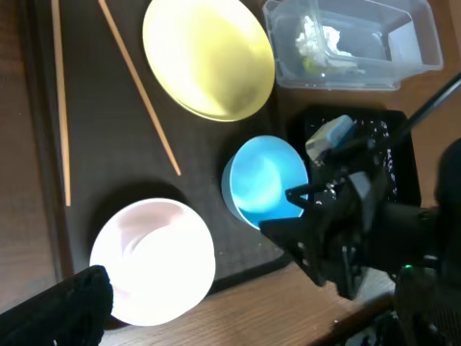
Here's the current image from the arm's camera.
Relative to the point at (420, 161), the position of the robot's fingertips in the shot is lower.
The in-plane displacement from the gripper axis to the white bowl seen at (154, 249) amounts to 10.5 centimetres left and 15.0 centimetres down.
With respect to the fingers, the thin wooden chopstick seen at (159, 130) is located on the left.
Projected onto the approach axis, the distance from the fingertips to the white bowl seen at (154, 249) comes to 19.6 centimetres.
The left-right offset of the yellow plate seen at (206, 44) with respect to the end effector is 5.9 centimetres left.
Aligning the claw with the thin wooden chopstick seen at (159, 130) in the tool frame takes 10.7 centimetres left and 4.3 centimetres down.
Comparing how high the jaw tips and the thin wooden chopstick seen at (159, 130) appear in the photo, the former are lower.
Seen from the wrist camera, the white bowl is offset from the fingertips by 10.5 centimetres left.
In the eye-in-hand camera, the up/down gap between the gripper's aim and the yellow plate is 4.4 centimetres up.
